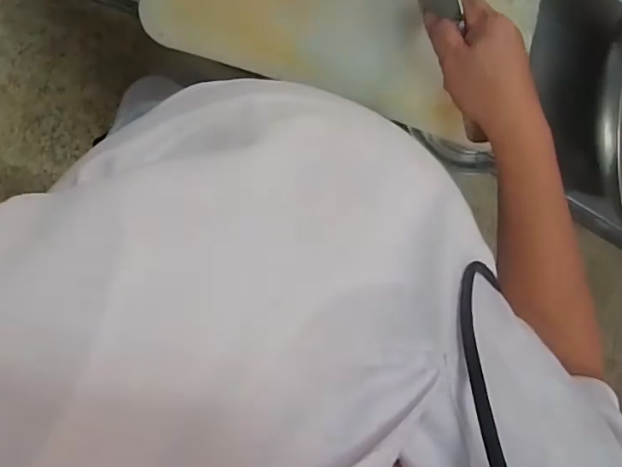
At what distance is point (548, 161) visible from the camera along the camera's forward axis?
375 mm

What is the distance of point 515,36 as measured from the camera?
0.376m

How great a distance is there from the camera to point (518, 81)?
1.207ft

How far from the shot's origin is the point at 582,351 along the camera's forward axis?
1.232 ft

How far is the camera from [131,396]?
5.58 inches

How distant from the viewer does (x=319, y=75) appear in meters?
0.455

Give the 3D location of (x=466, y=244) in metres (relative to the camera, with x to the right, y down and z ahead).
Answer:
(0.088, 0.007, 0.286)

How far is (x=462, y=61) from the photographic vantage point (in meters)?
0.378

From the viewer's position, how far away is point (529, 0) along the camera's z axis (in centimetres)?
49.9

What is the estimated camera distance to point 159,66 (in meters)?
1.264
